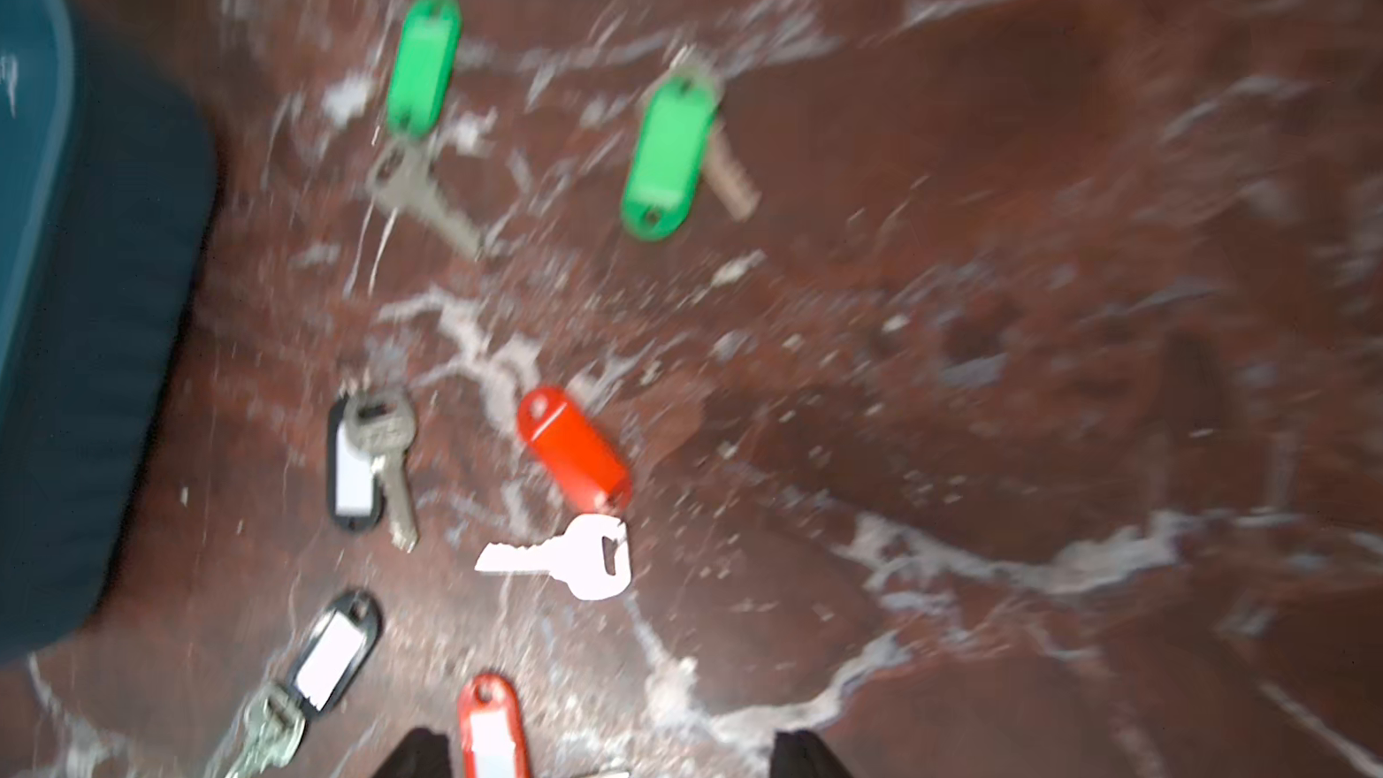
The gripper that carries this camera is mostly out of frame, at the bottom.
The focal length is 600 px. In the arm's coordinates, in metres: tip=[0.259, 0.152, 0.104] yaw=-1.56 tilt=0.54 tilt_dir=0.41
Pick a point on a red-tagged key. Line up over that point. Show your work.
Red-tagged key: at (492, 751)
Going straight down, the gripper lands at: (682, 591)
Offset right in the image ≈ -0.064 m
Offset up in the image ≈ -0.053 m
Image right, in the arm's axes = (cos(yaw), sin(yaw)) = (cos(-1.56), sin(-1.56)) = (0.011, -1.000)
Image up, in the arm's axes = (-sin(yaw), cos(yaw)) = (1.000, 0.011)
Move = offset right × image right + offset up × image up = -0.064 × (0.011, -1.000) + (-0.053) × (1.000, 0.011) = (-0.054, 0.063) m
New position = tip + move = (0.259, 0.152) + (-0.054, 0.063) = (0.205, 0.215) m
Distance to move = √((-0.054)² + 0.063²) = 0.083 m
Already lined up (within 0.02 m)? 0.083 ≥ 0.02, so no
